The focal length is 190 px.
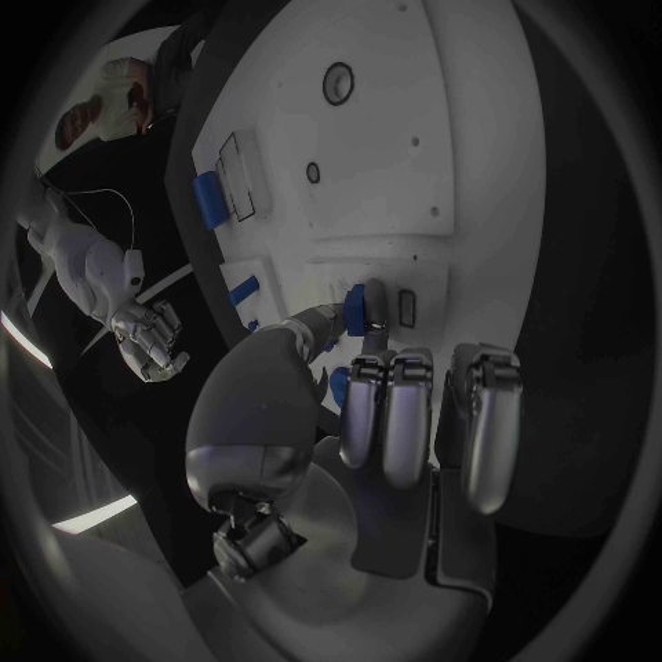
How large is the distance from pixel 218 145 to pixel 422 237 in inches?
9.62

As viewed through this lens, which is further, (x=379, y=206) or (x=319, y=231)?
(x=319, y=231)

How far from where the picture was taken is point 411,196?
0.281 ft

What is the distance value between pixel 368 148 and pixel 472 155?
56 millimetres

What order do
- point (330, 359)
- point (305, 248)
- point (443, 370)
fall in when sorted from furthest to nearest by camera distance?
1. point (330, 359)
2. point (305, 248)
3. point (443, 370)

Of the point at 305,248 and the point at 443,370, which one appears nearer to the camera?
the point at 443,370

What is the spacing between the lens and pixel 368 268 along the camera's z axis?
0.411ft

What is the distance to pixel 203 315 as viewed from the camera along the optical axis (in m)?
1.087

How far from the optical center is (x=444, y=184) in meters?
0.072

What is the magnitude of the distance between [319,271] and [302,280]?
0.124 feet

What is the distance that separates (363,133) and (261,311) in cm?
21.7

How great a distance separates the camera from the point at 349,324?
5.06 inches

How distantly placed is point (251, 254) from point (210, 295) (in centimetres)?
37.7

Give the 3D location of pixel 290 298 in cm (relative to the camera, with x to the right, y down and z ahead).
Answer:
(-5.2, -3.1, 21.6)

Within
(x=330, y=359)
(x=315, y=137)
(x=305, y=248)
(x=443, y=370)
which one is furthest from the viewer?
(x=330, y=359)

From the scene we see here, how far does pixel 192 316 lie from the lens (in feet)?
3.337

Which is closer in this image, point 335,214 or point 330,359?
point 335,214

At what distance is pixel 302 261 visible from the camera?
6.82 inches

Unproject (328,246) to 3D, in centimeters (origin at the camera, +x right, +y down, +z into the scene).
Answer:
(-0.4, -5.6, 14.6)

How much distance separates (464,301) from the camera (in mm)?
100

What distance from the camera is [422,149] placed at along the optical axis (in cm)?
7.0

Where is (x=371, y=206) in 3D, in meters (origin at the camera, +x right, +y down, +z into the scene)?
(0.022, -0.060, 0.102)

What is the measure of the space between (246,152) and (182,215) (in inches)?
17.06
